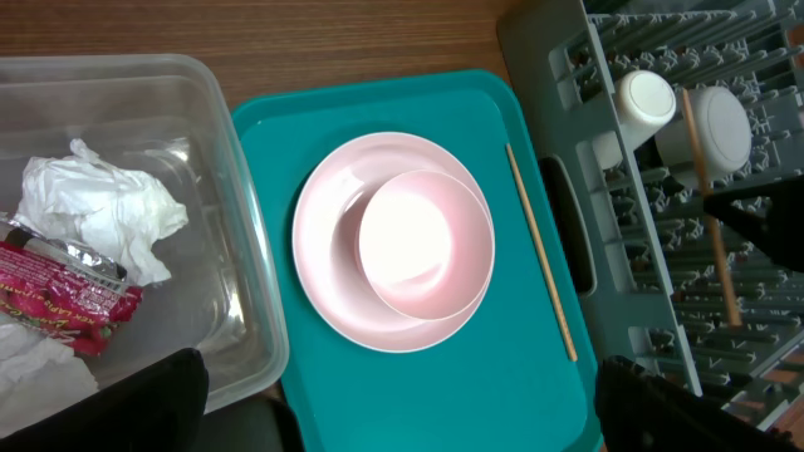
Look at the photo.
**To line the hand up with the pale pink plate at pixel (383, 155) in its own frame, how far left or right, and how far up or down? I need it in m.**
0.017 m to the left; 0.029 m down

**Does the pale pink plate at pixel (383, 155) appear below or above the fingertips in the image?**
above

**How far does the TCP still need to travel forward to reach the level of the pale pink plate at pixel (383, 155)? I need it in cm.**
28.0 cm

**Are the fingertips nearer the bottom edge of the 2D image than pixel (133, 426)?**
no

